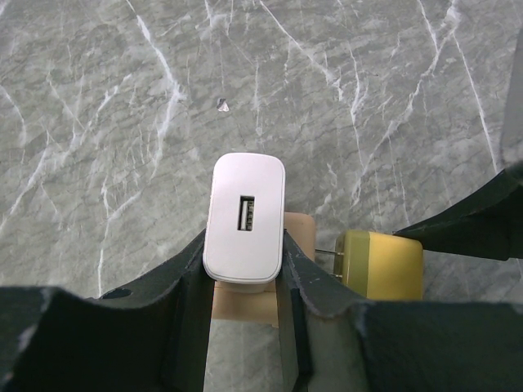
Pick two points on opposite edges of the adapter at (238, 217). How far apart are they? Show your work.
Real span ~ 2.7 cm
Endpoints: (208, 215), (283, 221)
Apparent span = sqrt((283 - 208)**2 + (221 - 215)**2) = 75 px
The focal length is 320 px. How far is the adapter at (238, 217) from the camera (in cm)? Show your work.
Distance from the camera = focal length * real span / apparent span = 320 * 2.7 / 75 = 11.5 cm
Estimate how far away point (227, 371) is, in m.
0.074
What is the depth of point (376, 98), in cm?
26.3
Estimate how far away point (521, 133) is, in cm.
5.5
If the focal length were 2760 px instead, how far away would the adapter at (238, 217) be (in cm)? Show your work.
Distance from the camera = focal length * real span / apparent span = 2760 * 2.7 / 75 = 99.4 cm
